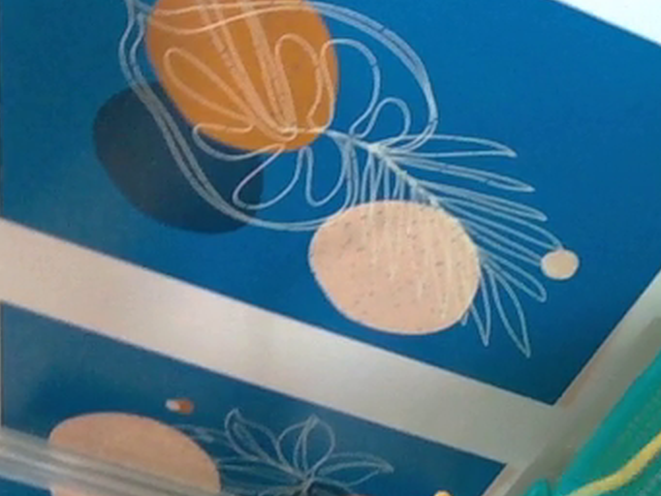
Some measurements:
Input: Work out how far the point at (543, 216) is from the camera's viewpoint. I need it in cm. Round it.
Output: ~67 cm.
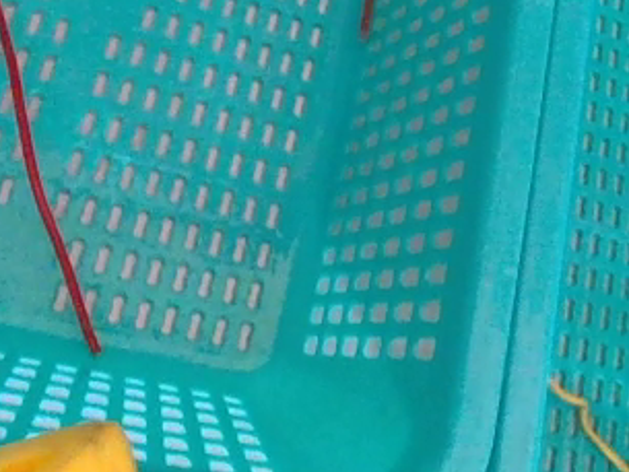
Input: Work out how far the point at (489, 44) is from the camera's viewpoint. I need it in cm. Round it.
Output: ~24 cm.
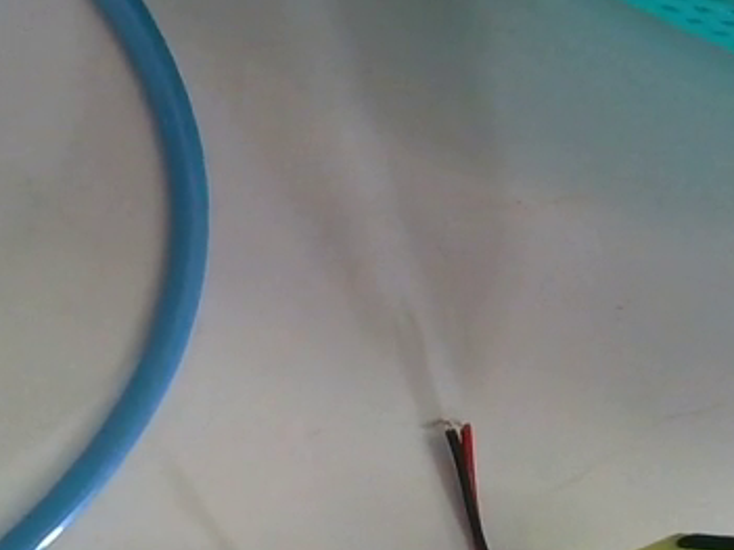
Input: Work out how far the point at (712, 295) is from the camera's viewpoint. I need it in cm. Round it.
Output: ~28 cm.
